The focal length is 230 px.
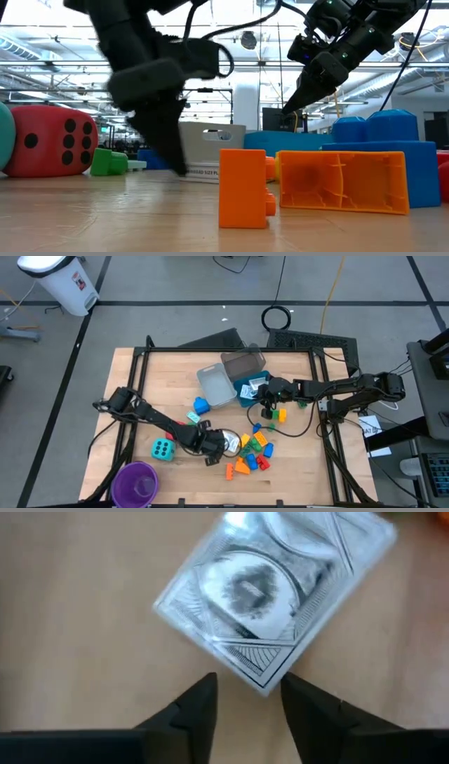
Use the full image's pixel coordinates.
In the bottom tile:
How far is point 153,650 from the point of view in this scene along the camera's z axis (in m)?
0.127

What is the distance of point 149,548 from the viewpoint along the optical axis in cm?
13.2

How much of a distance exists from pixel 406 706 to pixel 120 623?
15.7 centimetres

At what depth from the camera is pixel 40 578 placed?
0.453 feet

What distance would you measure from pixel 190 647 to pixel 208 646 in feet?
0.077

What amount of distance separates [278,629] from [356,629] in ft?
0.155

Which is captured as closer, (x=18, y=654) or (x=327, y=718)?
(x=327, y=718)

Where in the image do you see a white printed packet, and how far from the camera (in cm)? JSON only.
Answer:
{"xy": [270, 589], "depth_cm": 10.0}

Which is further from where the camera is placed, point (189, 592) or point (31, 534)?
point (31, 534)

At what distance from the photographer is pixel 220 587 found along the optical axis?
0.338 feet

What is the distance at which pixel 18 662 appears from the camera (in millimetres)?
135

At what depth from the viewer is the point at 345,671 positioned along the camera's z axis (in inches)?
4.54

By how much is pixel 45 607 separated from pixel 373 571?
188mm

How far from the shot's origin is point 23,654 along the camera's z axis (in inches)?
5.33

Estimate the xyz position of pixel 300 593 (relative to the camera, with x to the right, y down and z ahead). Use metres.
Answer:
(0.032, -0.020, 0.099)

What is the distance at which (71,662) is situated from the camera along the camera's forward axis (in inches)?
5.18

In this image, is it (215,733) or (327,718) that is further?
(215,733)

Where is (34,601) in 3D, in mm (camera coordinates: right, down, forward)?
(-117, -24, 137)
